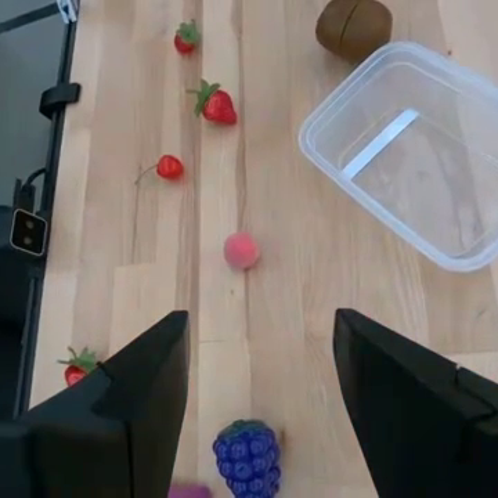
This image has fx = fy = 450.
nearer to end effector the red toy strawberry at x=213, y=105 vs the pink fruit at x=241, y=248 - the pink fruit
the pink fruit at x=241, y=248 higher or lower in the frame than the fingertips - higher
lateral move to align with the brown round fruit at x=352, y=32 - 105mm right
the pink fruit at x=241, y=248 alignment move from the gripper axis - 9mm right, 77mm down
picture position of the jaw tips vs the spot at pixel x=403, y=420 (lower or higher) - higher
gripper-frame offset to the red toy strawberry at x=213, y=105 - 15mm left, 36mm up, 362mm forward
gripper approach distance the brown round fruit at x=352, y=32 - 332mm
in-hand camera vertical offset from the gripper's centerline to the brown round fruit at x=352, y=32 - 98mm up
